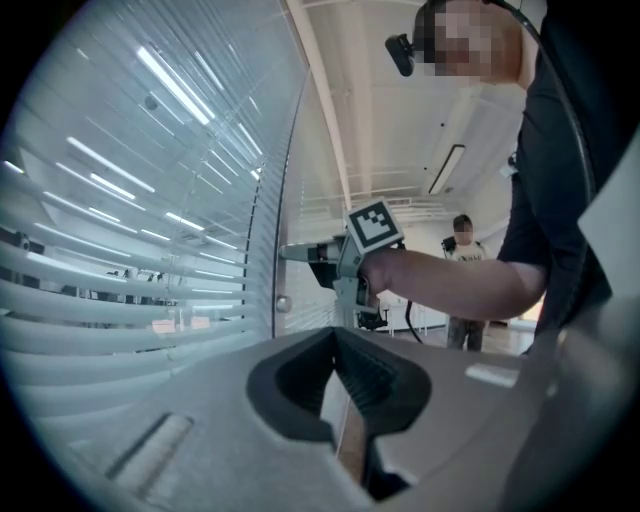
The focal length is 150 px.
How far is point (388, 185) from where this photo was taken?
110.33 inches

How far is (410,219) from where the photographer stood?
9.683 feet

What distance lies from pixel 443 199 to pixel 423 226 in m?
0.777

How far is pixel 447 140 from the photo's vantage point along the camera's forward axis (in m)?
1.628

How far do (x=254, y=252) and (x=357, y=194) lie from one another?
3203 millimetres

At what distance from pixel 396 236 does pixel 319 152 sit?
790 millimetres

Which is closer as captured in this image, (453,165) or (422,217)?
(453,165)

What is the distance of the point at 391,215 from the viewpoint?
0.186 meters

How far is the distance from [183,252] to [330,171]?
111.8cm

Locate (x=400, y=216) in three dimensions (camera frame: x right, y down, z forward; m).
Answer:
(1.583, -0.771, 2.902)

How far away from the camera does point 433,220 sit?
3.013 metres

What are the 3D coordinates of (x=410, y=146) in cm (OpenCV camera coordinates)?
(137.3, -170.9, 191.8)

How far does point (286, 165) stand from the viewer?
1.124 feet

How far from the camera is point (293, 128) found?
0.382 metres

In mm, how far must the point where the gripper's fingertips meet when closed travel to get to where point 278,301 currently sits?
171

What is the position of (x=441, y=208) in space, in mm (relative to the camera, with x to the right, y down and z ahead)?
(2512, -968, 2698)

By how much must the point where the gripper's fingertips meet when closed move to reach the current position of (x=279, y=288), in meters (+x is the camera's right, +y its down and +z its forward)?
(-0.089, 0.010, 0.155)

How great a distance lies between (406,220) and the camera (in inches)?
118.03

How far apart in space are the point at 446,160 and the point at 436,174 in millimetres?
985

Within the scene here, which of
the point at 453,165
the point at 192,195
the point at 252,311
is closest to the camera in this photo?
the point at 192,195

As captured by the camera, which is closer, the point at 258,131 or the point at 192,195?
the point at 192,195

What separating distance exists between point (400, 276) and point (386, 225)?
0.232 feet

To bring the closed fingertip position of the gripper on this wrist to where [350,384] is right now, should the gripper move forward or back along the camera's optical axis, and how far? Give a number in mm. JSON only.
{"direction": "back", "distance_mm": 31}

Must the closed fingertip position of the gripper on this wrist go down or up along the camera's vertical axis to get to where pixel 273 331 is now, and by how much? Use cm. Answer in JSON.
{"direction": "down", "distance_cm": 8.4}

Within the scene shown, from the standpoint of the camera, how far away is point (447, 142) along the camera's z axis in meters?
1.657

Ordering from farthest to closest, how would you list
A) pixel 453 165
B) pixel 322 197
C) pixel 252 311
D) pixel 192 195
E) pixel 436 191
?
pixel 436 191
pixel 453 165
pixel 322 197
pixel 252 311
pixel 192 195

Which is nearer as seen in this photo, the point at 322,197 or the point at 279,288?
the point at 279,288
